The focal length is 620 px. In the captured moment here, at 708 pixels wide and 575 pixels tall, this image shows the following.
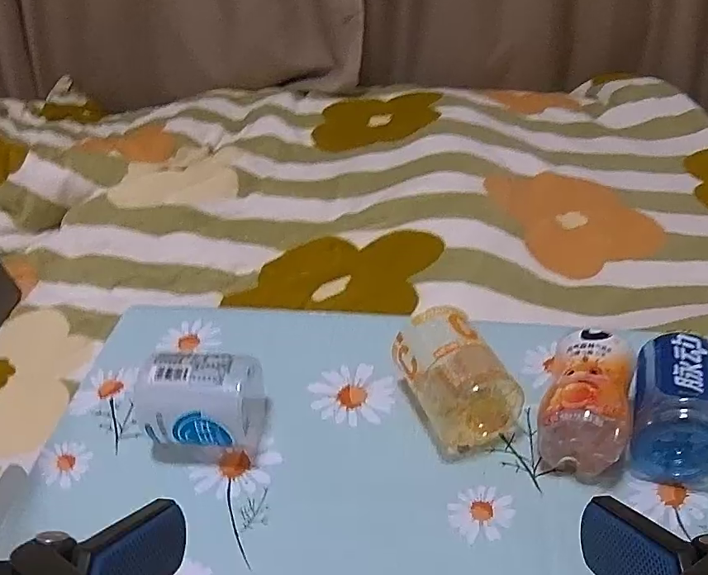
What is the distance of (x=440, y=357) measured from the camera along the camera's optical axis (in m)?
0.373

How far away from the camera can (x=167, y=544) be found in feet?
0.405

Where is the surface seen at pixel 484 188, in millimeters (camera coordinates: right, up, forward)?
(198, 154, 926)

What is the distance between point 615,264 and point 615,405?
1.818ft

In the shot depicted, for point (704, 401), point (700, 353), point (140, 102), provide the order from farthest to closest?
point (140, 102) > point (700, 353) > point (704, 401)

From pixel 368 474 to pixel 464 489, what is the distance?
6.1cm

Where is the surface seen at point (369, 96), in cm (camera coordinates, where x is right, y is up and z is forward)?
(3.2, 43.2, 134.1)

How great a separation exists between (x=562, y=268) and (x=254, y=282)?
432 mm

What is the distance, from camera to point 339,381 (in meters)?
0.436

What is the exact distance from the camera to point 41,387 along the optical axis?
698 millimetres

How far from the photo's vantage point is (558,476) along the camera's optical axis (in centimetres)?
35.8

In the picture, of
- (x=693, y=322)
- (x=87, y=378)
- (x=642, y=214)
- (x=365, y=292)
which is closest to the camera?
(x=87, y=378)

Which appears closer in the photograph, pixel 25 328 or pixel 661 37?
pixel 25 328

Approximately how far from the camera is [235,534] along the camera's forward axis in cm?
33.9

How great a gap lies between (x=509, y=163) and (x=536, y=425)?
0.754 metres

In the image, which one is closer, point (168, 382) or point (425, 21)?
point (168, 382)

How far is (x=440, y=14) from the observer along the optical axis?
138.6cm

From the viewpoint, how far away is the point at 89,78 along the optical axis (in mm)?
1542

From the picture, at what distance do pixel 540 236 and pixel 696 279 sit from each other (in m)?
0.237

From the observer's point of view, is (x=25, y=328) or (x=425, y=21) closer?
(x=25, y=328)

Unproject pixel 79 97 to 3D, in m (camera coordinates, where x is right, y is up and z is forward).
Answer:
(-0.771, 0.552, 1.564)

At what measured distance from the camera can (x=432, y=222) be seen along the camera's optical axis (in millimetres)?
864

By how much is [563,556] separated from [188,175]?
92.1cm
